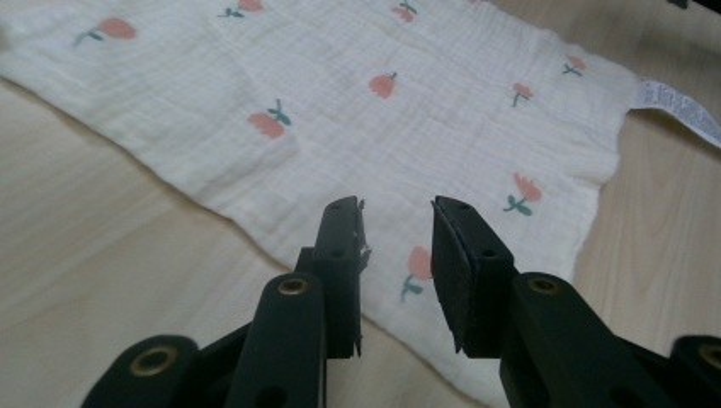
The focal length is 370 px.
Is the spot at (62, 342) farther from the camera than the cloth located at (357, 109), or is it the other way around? the cloth located at (357, 109)
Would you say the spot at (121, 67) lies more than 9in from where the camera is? no
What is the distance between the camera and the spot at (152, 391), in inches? approximately 2.0in
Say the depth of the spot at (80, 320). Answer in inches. approximately 4.6in
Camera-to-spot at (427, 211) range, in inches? approximately 6.8in
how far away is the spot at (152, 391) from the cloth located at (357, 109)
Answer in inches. approximately 6.7in
